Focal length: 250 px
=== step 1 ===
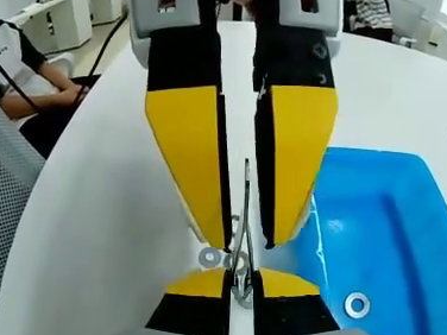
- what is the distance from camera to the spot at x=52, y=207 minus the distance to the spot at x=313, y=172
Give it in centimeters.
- 13 centimetres
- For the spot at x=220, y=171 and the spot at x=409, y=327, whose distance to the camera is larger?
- The spot at x=409, y=327
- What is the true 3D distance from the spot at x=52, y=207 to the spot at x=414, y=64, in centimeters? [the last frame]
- 79 centimetres
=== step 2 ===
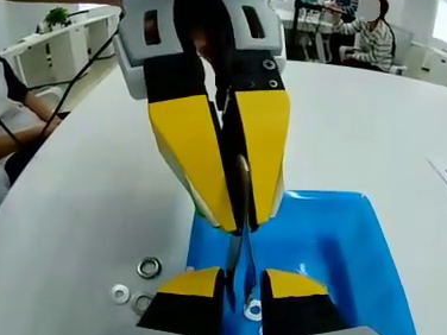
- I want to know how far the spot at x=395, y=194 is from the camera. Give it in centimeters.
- 23 centimetres
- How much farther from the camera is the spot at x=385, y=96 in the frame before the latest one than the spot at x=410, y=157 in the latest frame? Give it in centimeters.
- 5 centimetres
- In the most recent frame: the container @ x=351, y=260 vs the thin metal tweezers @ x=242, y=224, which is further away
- The container
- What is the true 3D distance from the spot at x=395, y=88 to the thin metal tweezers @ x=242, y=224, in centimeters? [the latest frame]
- 67 centimetres
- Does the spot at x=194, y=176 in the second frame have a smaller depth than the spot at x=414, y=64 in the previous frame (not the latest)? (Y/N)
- Y
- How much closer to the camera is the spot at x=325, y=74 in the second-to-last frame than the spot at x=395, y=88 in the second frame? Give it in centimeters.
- 46 centimetres
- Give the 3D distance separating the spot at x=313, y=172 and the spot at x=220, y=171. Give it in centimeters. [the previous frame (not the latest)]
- 3 centimetres
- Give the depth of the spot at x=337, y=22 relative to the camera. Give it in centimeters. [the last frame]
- 168 centimetres
